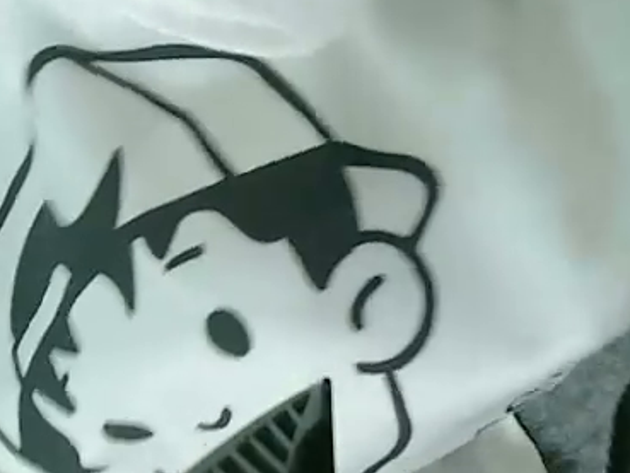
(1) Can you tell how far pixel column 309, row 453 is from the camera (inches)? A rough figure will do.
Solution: Around 4in.
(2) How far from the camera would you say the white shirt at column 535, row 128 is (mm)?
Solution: Around 134mm.
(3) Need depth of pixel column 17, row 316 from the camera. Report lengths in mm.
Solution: Around 194mm.
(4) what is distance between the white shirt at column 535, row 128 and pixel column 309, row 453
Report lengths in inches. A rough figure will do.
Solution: Around 3in.
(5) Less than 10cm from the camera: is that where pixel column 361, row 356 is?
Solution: No.
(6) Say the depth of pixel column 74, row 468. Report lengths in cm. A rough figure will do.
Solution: Around 19cm.
